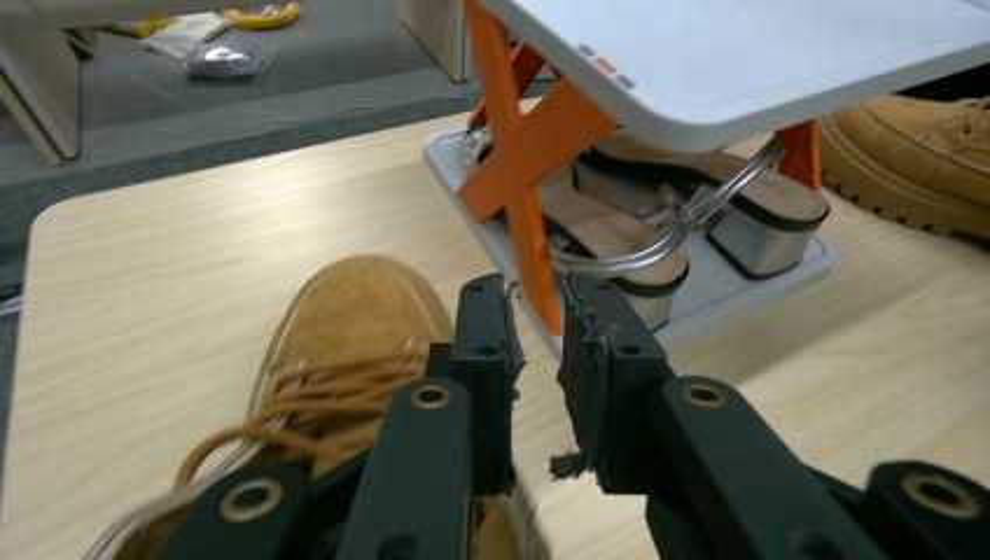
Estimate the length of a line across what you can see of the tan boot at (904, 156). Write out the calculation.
True size ≈ 10.2 cm
Endpoints: (904, 99), (904, 222)
Size in pixels = 222 − 99 = 123 px
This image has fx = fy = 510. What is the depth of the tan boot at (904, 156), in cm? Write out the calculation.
Distance from the camera = focal length × true size ÷ size in pixels = 510 × 10.2 ÷ 123 = 42.3 cm
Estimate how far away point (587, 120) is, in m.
0.222
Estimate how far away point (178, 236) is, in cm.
35.6
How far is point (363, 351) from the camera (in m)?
0.214
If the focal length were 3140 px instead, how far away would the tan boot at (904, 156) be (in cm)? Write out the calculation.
Distance from the camera = focal length × true size ÷ size in pixels = 3140 × 10.2 ÷ 123 = 260.4 cm
